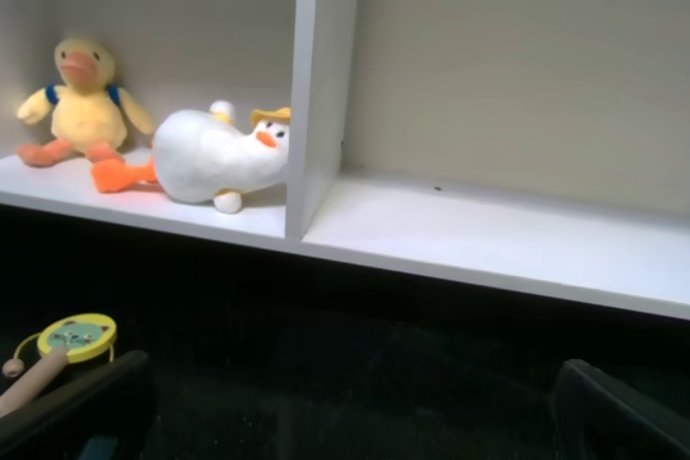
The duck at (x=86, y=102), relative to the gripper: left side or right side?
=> Relative to my fingers, the duck at (x=86, y=102) is on my left.
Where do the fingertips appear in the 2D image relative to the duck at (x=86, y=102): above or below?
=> In the 2D image, the fingertips are below the duck at (x=86, y=102).
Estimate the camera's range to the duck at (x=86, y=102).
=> Looking through the camera, the duck at (x=86, y=102) is about 40.0 centimetres away.
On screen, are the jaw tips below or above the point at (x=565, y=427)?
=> The jaw tips appear above the point at (x=565, y=427) in the photo.
